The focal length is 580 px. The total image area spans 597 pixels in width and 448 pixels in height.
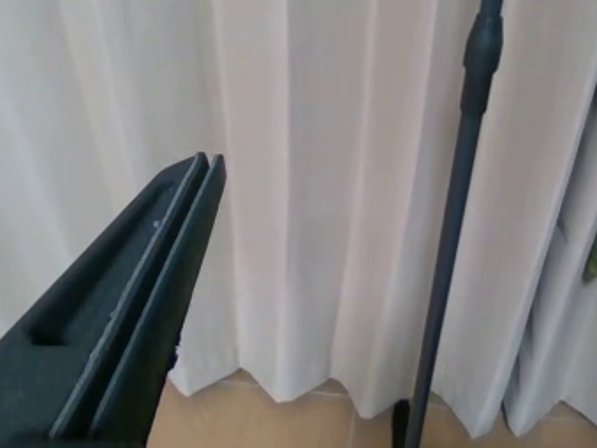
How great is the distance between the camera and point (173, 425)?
1.181 m

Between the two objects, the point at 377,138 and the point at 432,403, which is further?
the point at 432,403

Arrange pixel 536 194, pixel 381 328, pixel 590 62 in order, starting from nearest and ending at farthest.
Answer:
pixel 590 62
pixel 536 194
pixel 381 328

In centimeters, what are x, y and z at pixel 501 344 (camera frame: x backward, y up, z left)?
(-93.4, -20.2, -33.8)

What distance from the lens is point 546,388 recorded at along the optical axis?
1.004m

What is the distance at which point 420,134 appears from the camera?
0.763 meters

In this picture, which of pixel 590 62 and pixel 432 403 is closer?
pixel 590 62

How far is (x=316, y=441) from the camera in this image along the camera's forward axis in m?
1.132

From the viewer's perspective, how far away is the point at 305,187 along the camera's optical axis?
0.860 meters

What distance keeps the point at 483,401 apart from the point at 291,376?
362 mm

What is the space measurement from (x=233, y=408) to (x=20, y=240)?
0.505 metres

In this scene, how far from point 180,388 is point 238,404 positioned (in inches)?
4.68

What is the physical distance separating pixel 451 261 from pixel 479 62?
0.823ft

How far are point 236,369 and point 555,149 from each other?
78.5cm

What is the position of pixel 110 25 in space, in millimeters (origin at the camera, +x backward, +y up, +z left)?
(-747, 249, 232)

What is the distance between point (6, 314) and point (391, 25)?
923 mm

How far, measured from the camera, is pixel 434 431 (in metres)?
1.101

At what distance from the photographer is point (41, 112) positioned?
2.890ft

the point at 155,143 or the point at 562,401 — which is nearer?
the point at 155,143

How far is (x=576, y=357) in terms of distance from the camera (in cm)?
97.9

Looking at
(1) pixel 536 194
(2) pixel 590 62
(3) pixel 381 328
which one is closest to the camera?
(2) pixel 590 62

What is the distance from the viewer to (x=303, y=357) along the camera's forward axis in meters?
1.104

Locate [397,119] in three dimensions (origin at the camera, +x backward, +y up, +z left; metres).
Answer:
(-0.787, 0.147, -0.138)
